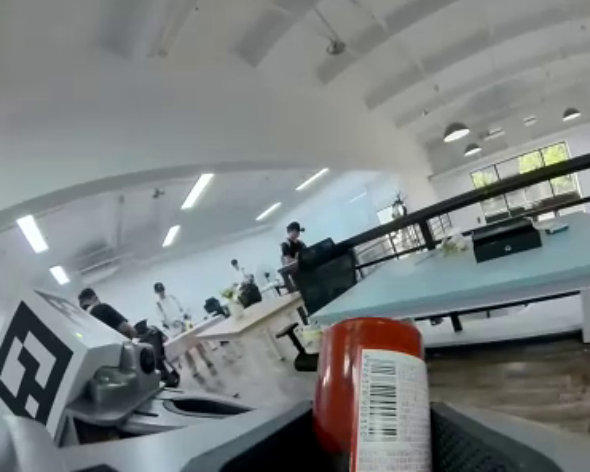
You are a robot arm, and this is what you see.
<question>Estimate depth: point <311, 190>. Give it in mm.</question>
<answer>It's about 5891 mm away.</answer>
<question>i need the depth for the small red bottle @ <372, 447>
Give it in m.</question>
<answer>I'd estimate 0.061 m.</answer>
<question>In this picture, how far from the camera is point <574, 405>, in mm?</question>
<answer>Estimated at 375 mm.</answer>
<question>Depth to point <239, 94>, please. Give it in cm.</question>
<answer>303.8 cm.</answer>
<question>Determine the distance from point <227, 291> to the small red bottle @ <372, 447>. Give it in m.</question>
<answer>roughly 2.309 m</answer>
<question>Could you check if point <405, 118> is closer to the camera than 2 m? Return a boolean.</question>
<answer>False</answer>
